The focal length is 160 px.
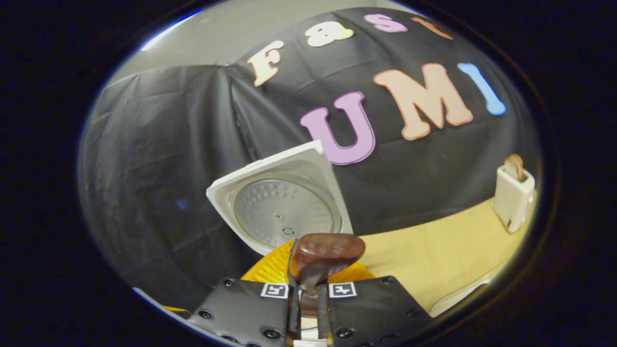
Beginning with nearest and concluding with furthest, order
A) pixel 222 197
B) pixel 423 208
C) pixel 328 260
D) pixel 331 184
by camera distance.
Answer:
pixel 328 260 → pixel 331 184 → pixel 222 197 → pixel 423 208

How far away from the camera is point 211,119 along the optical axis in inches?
24.17

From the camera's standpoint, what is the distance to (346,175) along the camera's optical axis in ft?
2.00

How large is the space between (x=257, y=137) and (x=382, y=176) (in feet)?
1.91

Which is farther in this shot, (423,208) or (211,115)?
(211,115)

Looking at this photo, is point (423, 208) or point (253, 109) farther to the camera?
point (253, 109)

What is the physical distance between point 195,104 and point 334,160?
697 millimetres

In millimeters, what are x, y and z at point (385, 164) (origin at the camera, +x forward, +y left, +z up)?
(523, -289, 53)

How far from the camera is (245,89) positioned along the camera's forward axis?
0.68 m

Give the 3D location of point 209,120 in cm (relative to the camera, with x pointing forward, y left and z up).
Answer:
(60.0, 48.9, 31.9)

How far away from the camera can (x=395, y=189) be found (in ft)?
1.74

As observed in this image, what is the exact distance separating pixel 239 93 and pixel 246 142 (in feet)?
1.15

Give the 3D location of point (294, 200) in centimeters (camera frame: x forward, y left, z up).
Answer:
(22.8, 2.1, -3.9)

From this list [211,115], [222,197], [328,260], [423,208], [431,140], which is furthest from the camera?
[211,115]

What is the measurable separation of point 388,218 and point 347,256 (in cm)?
61.9

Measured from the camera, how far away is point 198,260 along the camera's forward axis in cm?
52.2

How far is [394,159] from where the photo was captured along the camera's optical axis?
19.81 inches

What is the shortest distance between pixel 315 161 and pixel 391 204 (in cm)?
50.9

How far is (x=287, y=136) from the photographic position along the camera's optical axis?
662 mm

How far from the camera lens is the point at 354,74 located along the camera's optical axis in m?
0.46

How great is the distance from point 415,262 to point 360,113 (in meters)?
0.59

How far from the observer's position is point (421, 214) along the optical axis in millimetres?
496

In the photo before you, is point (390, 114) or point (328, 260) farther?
point (390, 114)
